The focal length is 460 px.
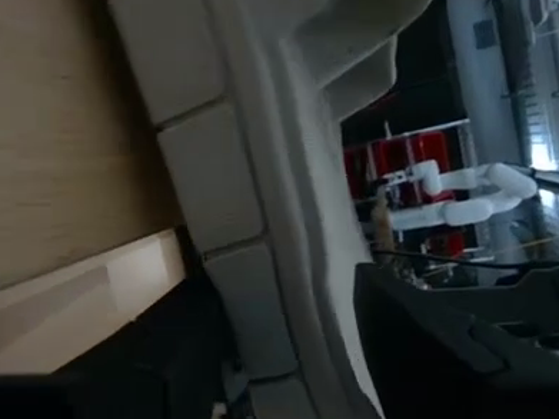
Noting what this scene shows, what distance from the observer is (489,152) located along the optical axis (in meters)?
4.134

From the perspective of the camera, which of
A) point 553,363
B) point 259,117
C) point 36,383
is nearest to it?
point 36,383

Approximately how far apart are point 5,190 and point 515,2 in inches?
192.07

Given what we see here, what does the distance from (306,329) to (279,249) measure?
1.8cm

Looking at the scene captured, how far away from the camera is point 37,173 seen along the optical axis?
6.7 centimetres

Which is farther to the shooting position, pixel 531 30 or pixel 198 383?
pixel 531 30

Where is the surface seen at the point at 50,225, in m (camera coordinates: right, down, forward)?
(-0.035, 0.002, 0.068)

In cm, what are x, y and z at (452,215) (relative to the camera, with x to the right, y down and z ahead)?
(76.7, 2.5, 211.8)

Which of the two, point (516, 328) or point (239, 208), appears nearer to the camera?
point (239, 208)

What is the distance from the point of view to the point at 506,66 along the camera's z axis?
4.134 metres

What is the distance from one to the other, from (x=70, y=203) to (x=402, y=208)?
228.6 cm

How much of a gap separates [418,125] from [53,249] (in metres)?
4.398

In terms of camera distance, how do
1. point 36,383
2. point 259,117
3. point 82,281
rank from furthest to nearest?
1. point 82,281
2. point 259,117
3. point 36,383

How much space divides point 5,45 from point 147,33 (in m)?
0.028

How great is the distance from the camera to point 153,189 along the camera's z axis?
0.099 metres

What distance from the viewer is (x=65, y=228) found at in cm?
7.1

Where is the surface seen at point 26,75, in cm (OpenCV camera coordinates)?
(-3.9, -2.1, 6.9)

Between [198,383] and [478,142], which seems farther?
[478,142]

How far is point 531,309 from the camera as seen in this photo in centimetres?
50.9

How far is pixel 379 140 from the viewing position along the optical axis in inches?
164.08

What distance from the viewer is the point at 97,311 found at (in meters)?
0.294

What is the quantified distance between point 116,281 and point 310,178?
26.7 cm

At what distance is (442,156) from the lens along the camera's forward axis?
4.032 m
